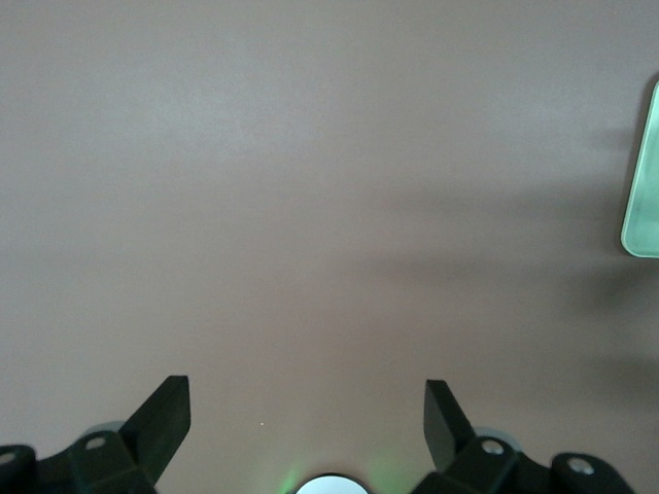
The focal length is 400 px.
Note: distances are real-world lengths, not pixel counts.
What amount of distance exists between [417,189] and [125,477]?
0.546m

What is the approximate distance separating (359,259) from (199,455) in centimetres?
45.8

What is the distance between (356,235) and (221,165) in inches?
8.87

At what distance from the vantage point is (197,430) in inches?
27.33

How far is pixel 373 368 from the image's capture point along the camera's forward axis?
2.155 ft

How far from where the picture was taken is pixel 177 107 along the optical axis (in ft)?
1.870

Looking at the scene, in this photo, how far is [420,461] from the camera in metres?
0.695

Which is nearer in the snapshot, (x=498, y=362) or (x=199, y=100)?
(x=199, y=100)

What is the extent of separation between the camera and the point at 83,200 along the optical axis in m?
0.605

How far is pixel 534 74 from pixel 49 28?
675 mm

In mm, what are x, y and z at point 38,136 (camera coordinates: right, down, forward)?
(-435, -170, 584)

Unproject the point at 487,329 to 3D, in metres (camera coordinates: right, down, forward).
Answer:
(0.247, 0.125, 0.636)

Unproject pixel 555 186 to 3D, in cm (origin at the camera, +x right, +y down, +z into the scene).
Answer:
(32.7, -9.5, 58.2)

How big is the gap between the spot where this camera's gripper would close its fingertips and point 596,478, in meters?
0.102

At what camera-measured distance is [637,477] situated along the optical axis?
687mm

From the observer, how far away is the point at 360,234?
1.987 feet

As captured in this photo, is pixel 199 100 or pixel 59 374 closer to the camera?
pixel 199 100

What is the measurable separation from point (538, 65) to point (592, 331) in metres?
0.416

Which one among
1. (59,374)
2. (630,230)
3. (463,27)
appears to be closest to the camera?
(463,27)

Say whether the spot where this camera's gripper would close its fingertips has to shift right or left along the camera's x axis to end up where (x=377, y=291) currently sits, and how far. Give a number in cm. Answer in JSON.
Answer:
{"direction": "right", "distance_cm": 8.0}

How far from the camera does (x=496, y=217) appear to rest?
23.41 inches

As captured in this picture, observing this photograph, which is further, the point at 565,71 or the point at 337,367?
the point at 337,367

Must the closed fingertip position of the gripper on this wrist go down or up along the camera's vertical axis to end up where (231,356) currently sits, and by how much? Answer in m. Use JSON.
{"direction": "down", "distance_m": 0.112}

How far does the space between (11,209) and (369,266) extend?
55.9 centimetres

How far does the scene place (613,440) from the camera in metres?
0.673

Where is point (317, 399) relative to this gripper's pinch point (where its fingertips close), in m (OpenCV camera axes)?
(-0.015, 0.189, 0.509)

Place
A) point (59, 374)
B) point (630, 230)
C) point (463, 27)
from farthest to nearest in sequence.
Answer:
point (59, 374) > point (630, 230) > point (463, 27)
